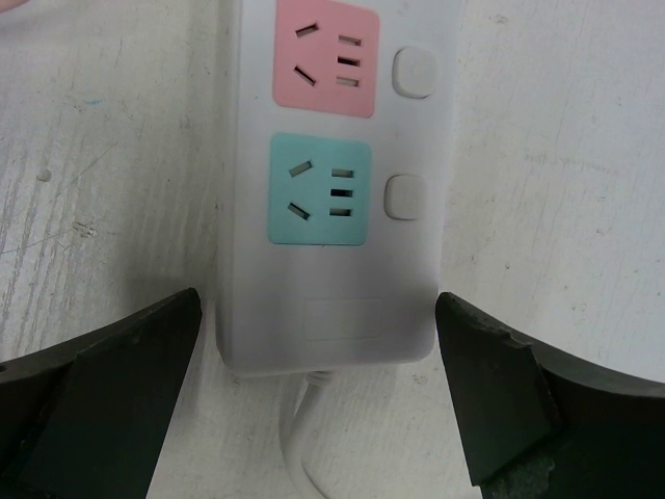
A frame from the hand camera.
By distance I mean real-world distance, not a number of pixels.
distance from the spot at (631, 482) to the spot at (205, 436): 0.142 meters
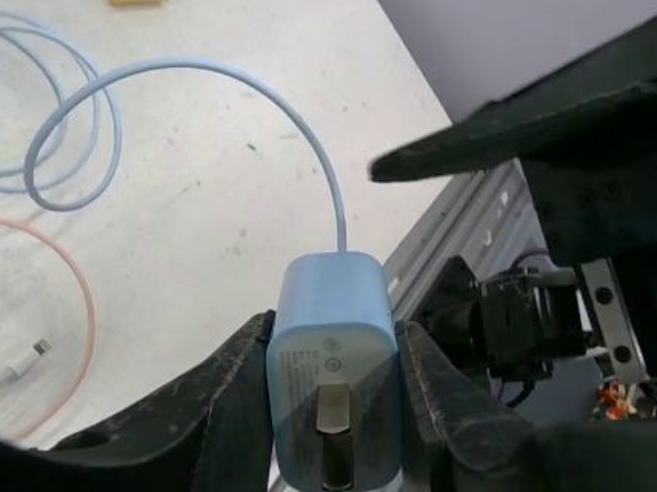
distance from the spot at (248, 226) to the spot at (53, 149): 0.143 meters
